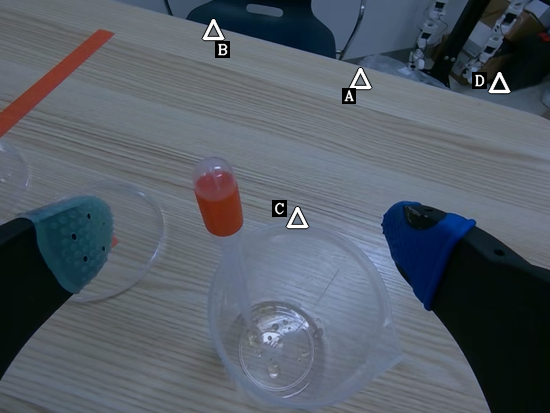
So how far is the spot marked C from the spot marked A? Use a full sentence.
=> The distance from the spot marked C to the spot marked A is 208 mm.
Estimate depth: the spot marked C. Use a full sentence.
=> Measured from the camera, the spot marked C is 273 mm away.
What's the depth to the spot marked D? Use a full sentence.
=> The camera's distance to the spot marked D comes out to 1633 mm.
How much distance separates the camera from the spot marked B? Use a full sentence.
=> From the lens, the spot marked B is about 404 mm away.
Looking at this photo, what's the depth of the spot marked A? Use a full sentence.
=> From the lens, the spot marked A is about 387 mm away.
